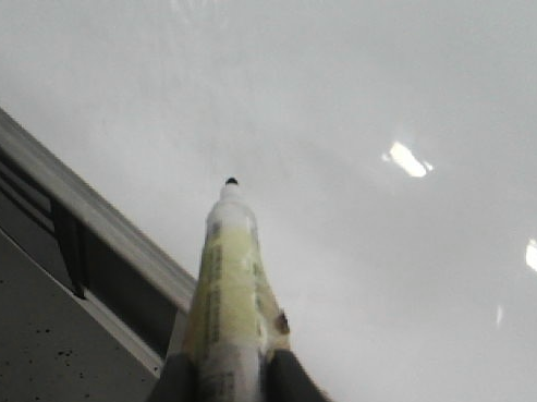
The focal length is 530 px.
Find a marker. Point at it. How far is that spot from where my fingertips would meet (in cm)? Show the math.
Where the fingertips would meet: at (236, 395), depth: about 11.7 cm
Marker: at (236, 324), depth: about 11.6 cm
Ahead = object depth - fingertip depth = 11.6 - 11.7 = -0.1 cm
Right of the fingertips: about 0.0 cm
Down from the fingertips: about -1.6 cm
Distance = sqrt(ahead^2 + right^2 + down^2) = sqrt((-0.1)^2 + 0.0^2 + (-1.6)^2) = 1.6 cm
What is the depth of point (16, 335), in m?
1.06
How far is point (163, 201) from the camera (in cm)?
28.9
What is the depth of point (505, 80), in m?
0.21
